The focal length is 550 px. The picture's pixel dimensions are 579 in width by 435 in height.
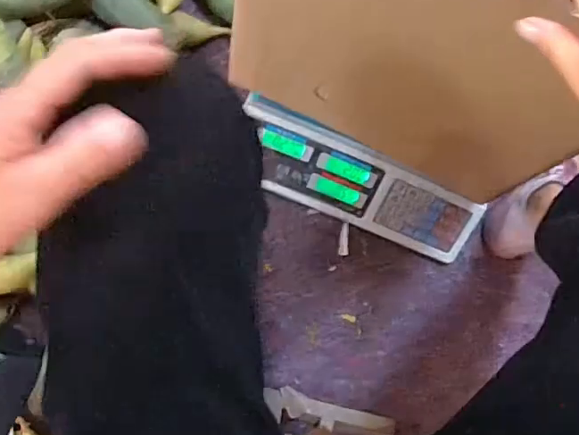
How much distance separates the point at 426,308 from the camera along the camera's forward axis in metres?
0.70

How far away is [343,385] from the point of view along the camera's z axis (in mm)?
683

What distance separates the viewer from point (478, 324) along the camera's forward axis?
0.70m

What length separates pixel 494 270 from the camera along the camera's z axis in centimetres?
70.5

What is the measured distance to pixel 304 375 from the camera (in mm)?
681

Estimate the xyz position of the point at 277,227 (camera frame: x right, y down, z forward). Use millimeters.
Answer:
(-15, 12, 707)

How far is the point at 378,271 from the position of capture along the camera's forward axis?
70.6 cm

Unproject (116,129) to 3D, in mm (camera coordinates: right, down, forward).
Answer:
(-66, -34, 199)

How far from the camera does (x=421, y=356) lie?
691 millimetres

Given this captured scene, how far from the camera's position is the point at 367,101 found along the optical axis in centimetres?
55.9

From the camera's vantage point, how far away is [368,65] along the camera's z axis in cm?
49.6
